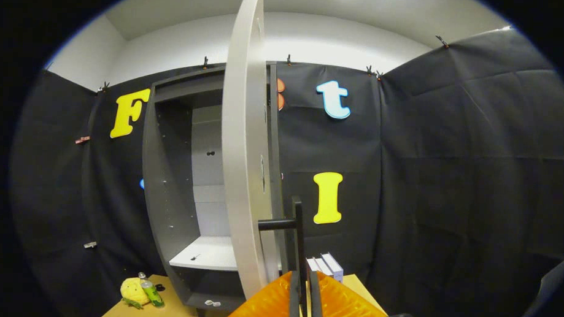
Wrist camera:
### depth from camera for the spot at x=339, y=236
~0.950 metres

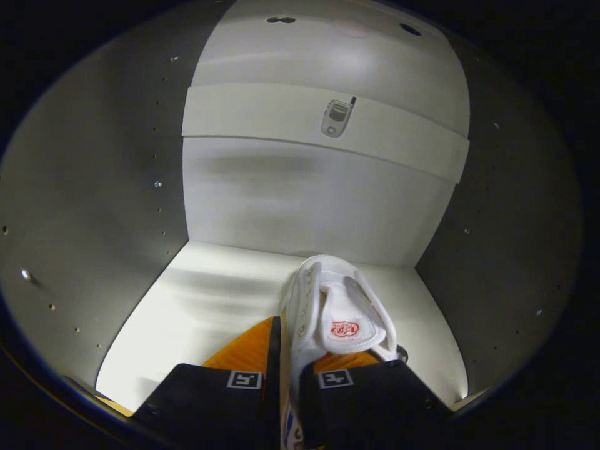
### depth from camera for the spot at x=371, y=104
~0.168 metres

